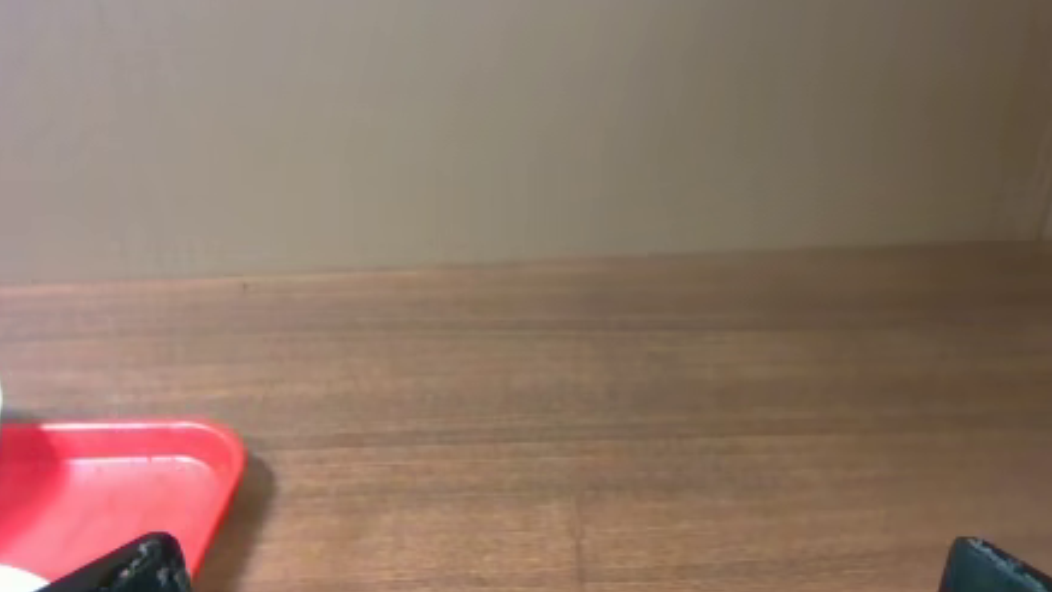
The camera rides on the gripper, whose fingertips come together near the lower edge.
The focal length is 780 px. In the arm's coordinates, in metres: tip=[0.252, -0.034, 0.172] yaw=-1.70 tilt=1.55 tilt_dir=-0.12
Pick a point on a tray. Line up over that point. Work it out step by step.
Tray: pixel (92, 487)
Going straight down, the gripper lands: below the picture
Gap right in the picture ≈ -0.232 m
Gap up in the picture ≈ 0.227 m
Picture right, in the arm's axes = (cos(yaw), sin(yaw)) = (cos(-1.70), sin(-1.70)) = (-0.129, -0.992)
Picture up, in the arm's axes = (-sin(yaw), cos(yaw)) = (0.992, -0.129)
Move = gap right × picture right + gap up × picture up = -0.232 × (-0.129, -0.992) + 0.227 × (0.992, -0.129) = (0.255, 0.201) m
Target = tip + move = (0.252, -0.034) + (0.255, 0.201) = (0.507, 0.167) m
Distance to move = √(0.255² + 0.201²) = 0.325 m
Lined up to begin with (within 0.02 m)? 0.325 ≥ 0.02, so no
